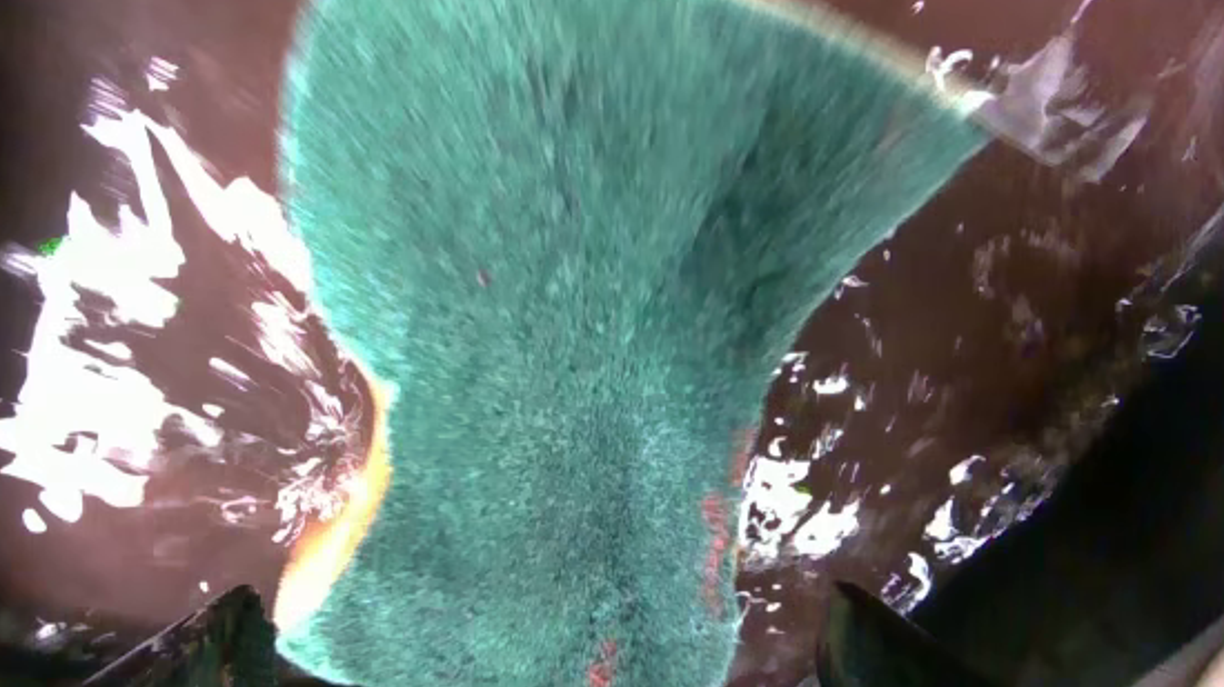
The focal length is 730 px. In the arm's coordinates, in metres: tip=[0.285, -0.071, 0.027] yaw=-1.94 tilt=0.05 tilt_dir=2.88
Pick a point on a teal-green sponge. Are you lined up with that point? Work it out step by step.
Teal-green sponge: pixel (606, 154)
Going straight down, the gripper lands at: (542, 471)
Offset right in the image ≈ 0.008 m
Offset up in the image ≈ 0.055 m
Image right, in the arm's axes = (cos(yaw), sin(yaw)) = (cos(-1.94), sin(-1.94)) = (-0.361, -0.933)
Image up, in the arm's axes = (-sin(yaw), cos(yaw)) = (0.933, -0.361)
Move = offset right × image right + offset up × image up = 0.008 × (-0.361, -0.933) + 0.055 × (0.933, -0.361) = (0.048, -0.027) m
Target = tip + move = (0.285, -0.071) + (0.048, -0.027) = (0.333, -0.098) m
Length of the move = √(0.048² + (-0.027)²) = 0.055 m
Lined up (within 0.02 m)? 0.055 ≥ 0.02, so no
